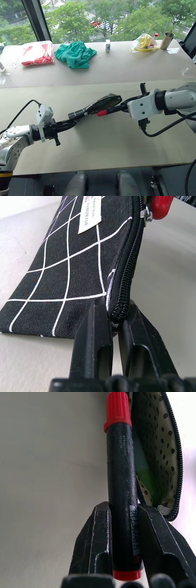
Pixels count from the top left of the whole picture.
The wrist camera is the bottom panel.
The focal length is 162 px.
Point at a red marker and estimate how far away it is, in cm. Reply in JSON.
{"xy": [120, 473], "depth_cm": 9.6}
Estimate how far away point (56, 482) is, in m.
0.147
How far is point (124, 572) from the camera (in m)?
0.081
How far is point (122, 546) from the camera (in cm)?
8.3
